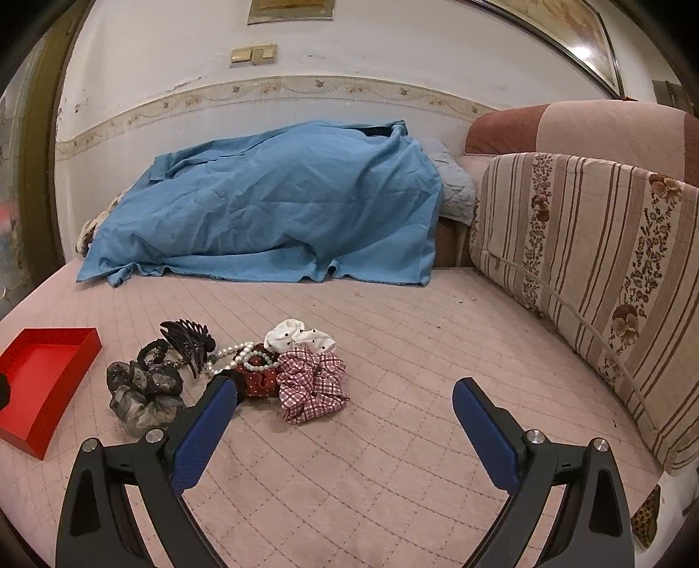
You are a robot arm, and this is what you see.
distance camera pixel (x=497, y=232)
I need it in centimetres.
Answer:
54.2 cm
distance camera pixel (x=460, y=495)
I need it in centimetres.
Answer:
17.0 cm
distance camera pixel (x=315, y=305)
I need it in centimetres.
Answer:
46.9 cm
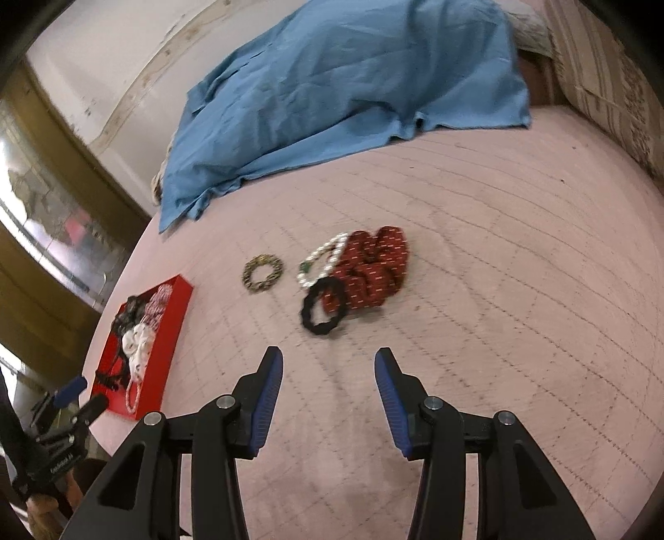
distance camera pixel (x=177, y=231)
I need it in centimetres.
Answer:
58.5 cm
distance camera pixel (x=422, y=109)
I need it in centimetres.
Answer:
37.9 cm
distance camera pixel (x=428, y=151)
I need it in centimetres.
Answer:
32.7 cm
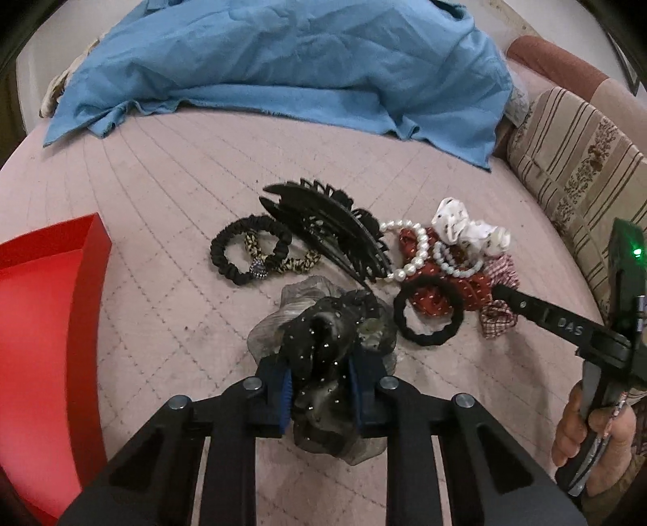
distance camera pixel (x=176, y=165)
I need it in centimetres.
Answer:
22.2 cm
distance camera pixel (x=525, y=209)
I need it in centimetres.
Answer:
37.5 cm
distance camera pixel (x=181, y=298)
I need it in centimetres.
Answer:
14.9 cm
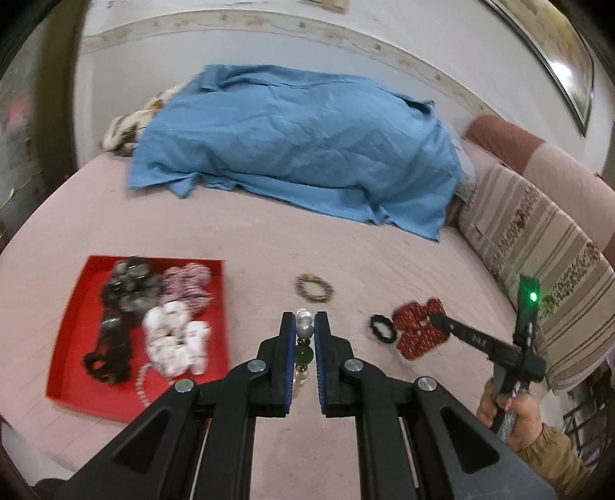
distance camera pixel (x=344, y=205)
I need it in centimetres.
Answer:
63.7 cm
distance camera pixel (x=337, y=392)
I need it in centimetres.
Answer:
7.0 cm
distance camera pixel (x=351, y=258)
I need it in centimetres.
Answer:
48.8 cm
